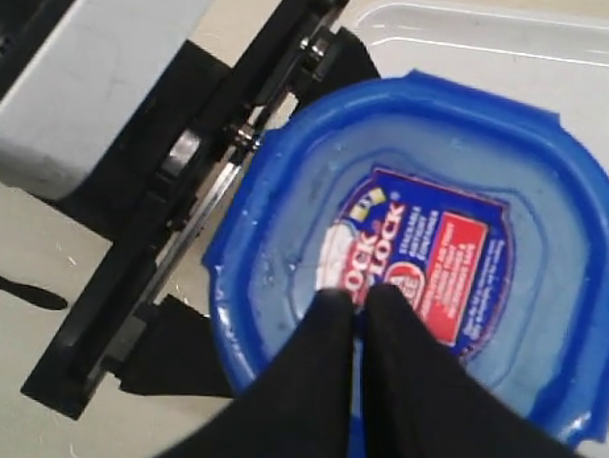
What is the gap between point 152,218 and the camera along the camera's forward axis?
0.162m

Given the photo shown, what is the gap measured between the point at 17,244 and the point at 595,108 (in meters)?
0.296

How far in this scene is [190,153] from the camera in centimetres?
16.2

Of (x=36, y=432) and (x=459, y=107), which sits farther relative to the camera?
(x=36, y=432)

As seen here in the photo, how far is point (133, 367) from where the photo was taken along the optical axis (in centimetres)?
17.3

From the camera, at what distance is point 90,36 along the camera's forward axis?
0.128 metres

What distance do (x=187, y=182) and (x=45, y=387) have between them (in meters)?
0.057

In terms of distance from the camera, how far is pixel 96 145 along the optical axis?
0.139 metres

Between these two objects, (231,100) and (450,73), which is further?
(450,73)

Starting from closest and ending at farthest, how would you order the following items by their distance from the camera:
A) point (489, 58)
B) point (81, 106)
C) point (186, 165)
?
1. point (81, 106)
2. point (186, 165)
3. point (489, 58)

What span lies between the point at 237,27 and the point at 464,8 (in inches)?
4.70

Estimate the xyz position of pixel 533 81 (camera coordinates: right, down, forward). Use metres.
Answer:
(0.111, -0.072, 0.307)

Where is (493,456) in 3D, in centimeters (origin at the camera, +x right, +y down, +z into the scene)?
(1.8, 2.2, 6.4)

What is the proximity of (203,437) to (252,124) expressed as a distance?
4.36 inches

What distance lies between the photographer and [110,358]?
0.552ft

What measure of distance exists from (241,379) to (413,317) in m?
0.057

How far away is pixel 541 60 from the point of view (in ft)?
1.012

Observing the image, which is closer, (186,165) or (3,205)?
(186,165)

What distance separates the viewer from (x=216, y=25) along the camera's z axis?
0.348 meters

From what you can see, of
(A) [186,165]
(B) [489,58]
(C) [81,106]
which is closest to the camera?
(C) [81,106]

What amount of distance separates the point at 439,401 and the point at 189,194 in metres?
0.104

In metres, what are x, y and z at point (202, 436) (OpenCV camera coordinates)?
(-0.011, 0.022, 0.071)

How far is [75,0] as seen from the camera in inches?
4.86
